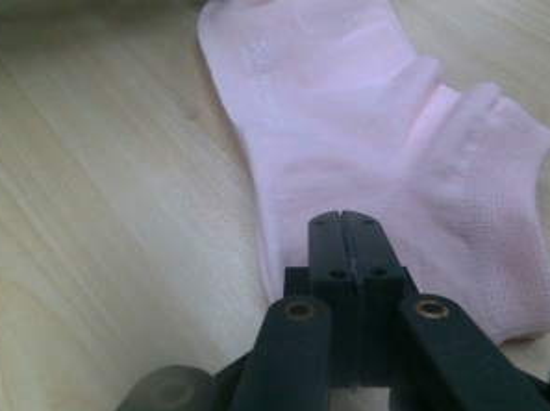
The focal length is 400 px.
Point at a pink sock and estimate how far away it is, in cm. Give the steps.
Position in the image: (369, 143)
Opposite edges: (254, 176), (539, 161)
Span in the image = √((539 − 254)² + (176 − 161)²) = 285 px
Physical span ≈ 8.7 cm
Distance = focal length × physical span ÷ span in the image = 400 × 8.7 ÷ 285 = 12.2 cm
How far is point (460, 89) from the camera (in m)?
0.156
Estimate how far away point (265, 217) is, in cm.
10.9
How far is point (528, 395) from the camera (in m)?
0.051
